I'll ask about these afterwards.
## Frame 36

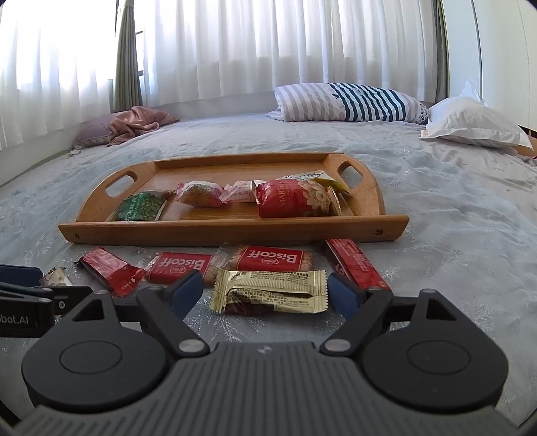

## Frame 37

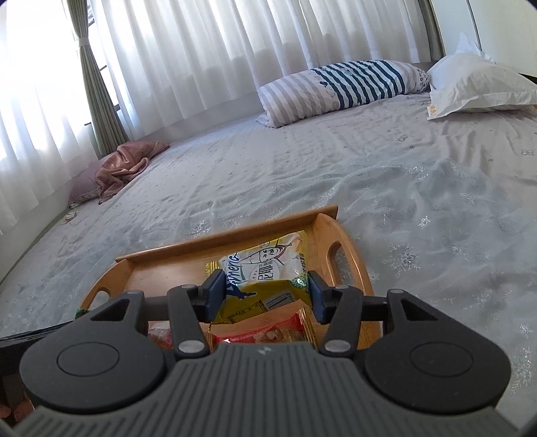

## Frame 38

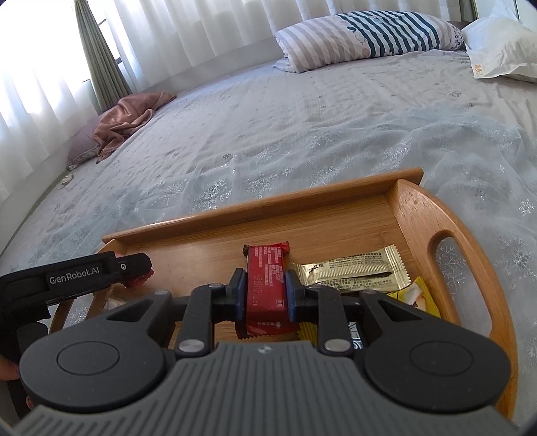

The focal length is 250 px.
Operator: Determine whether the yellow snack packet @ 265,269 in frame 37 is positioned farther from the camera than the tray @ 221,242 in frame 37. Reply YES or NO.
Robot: NO
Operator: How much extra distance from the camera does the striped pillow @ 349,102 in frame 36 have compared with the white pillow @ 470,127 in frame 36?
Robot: roughly 19.3 inches
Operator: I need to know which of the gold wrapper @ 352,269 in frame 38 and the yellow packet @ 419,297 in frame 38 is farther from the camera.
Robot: the gold wrapper
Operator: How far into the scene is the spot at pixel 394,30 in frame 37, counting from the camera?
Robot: roughly 44.8 inches
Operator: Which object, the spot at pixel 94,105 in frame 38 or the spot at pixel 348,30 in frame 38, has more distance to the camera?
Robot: the spot at pixel 94,105 in frame 38
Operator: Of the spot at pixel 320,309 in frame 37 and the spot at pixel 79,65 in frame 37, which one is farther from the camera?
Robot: the spot at pixel 79,65 in frame 37
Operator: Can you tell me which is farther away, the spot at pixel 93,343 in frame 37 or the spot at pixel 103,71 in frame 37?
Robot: the spot at pixel 103,71 in frame 37
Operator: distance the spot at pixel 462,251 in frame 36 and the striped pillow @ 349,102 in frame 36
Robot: roughly 46.6 inches
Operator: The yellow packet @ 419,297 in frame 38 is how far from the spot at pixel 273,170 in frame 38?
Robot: roughly 8.9 inches
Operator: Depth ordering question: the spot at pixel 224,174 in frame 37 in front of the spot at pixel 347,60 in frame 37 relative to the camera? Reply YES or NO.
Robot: YES
